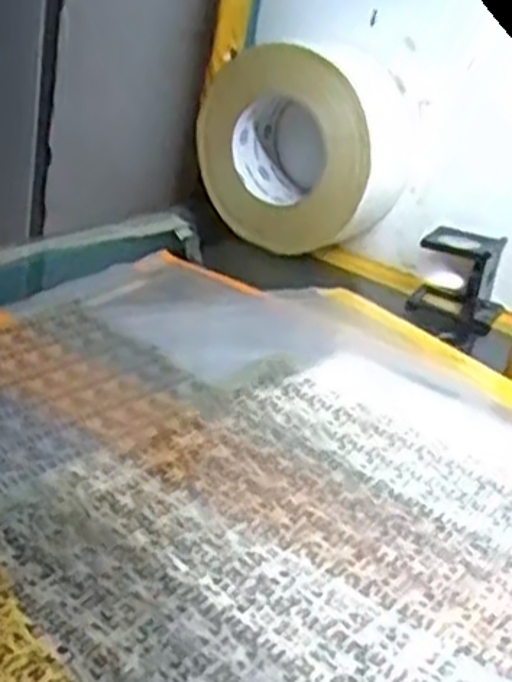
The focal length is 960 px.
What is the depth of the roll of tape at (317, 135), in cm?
67.0
